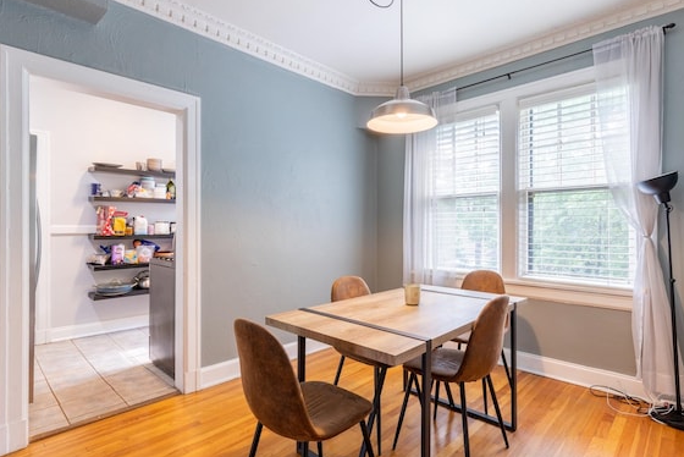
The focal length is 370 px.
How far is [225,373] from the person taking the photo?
2959mm

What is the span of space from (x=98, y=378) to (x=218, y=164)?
1.99 metres

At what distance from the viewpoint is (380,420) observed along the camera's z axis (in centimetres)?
209

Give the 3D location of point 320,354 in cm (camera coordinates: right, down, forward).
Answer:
(-20, 124, 358)

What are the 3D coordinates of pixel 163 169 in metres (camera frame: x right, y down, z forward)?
(-2.23, -0.74, 4.70)

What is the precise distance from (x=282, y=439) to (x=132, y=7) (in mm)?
2877

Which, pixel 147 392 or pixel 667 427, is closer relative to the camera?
pixel 667 427

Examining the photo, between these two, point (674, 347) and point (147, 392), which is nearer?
point (674, 347)

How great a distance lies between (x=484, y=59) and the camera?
130 inches

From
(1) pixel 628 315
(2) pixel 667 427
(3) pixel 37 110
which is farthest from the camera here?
(3) pixel 37 110

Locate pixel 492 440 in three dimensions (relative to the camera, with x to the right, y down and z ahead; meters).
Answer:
(0.87, 1.22, 2.04)

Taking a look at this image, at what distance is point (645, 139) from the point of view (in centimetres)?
241

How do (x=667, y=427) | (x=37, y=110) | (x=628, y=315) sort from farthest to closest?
(x=37, y=110) > (x=628, y=315) > (x=667, y=427)

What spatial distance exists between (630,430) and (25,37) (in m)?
4.17

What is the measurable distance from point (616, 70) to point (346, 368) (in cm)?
312

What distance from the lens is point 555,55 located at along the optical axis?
292cm

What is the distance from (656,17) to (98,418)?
180 inches

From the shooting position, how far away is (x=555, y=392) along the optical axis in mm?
2620

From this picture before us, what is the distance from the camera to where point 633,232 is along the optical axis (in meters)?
2.53

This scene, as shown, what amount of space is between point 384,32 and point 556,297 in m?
2.55

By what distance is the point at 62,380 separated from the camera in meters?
2.99

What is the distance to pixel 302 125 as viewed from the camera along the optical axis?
3526 mm

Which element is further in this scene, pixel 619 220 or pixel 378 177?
pixel 378 177
